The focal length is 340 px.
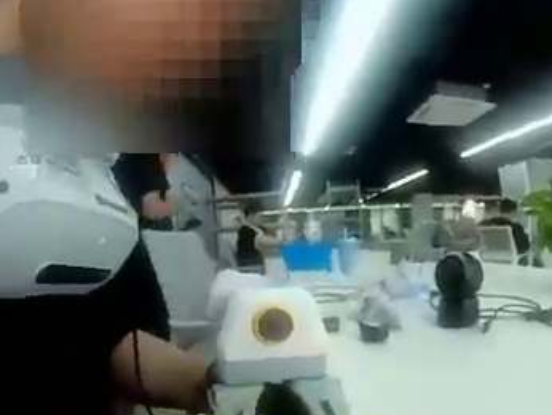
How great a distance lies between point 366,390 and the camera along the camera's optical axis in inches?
12.98

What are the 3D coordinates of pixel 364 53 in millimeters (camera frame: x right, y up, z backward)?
(778, 1495, -2915)

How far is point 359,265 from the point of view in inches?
61.35

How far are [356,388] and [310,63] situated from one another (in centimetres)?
327.7

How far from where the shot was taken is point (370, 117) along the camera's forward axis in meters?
4.287

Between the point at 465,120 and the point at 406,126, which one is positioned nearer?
the point at 465,120

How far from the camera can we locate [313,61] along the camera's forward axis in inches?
122.63

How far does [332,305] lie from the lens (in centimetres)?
81.1

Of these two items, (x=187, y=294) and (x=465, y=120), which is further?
(x=465, y=120)

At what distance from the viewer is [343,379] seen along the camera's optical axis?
368 mm

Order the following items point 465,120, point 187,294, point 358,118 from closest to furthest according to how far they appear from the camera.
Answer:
point 187,294
point 465,120
point 358,118

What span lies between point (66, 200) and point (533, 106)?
14.756 feet

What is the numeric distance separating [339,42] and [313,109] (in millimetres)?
1373

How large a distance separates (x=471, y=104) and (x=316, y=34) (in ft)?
6.161

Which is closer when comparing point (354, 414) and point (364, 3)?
point (354, 414)

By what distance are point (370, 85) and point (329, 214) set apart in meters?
2.443

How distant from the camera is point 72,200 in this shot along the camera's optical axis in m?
0.137

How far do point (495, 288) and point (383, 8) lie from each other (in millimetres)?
2302

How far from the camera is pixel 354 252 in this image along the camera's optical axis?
4.778 feet

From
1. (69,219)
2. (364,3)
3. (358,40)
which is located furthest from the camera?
(358,40)

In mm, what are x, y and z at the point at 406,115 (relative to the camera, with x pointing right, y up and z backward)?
(1534, 1168, -3825)

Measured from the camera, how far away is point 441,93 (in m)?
3.130

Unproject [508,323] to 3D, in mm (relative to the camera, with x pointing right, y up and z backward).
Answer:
(418, -197, -481)
